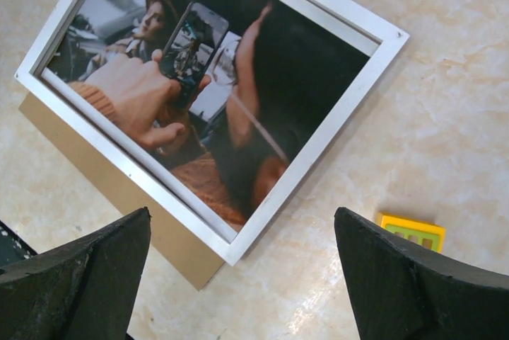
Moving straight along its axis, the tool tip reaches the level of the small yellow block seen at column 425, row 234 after 7.7 centimeters.
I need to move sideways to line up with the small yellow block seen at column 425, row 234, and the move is 19.0 centimeters to the right.
